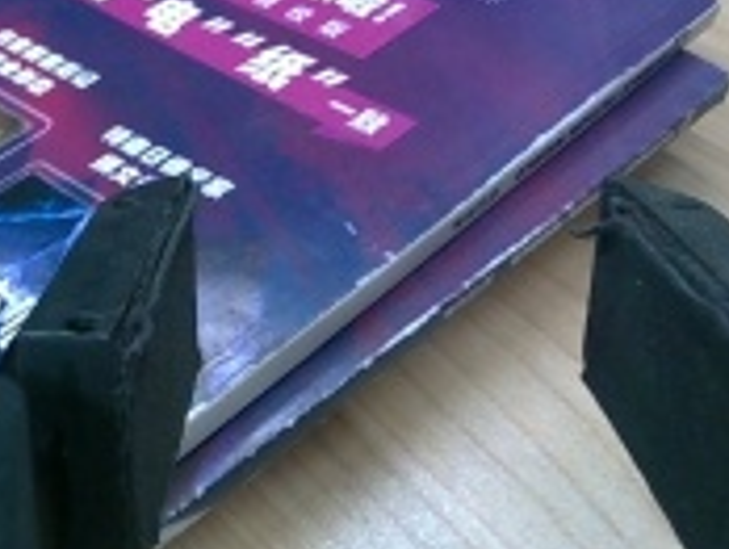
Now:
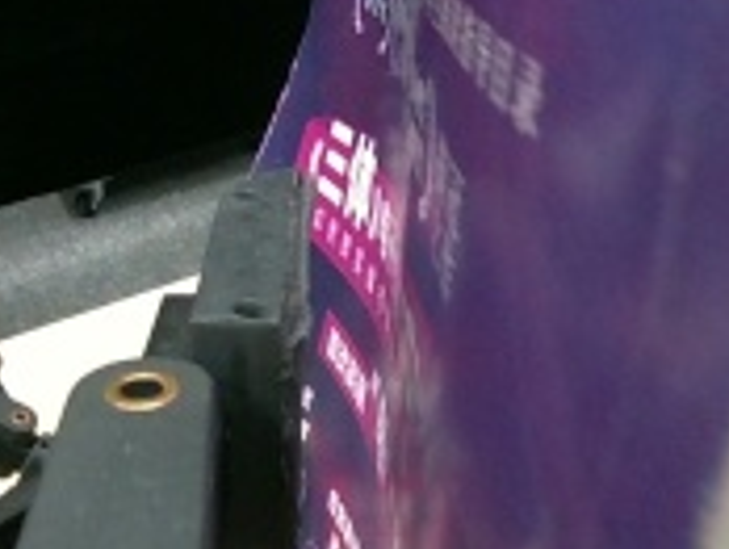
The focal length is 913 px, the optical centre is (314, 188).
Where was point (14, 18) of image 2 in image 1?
out of view
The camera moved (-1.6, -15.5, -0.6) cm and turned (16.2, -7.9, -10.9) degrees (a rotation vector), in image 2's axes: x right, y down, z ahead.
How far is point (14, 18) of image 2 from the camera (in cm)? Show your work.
Same point in image 1: out of view, so can't triangulate
Depth ≈ 132.0 cm
